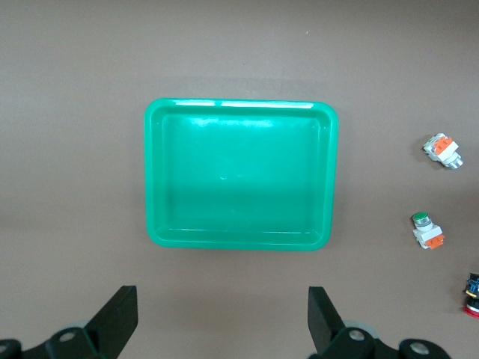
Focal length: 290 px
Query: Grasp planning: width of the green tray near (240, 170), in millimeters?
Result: 328 mm.
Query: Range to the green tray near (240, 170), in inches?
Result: 20.9 in.
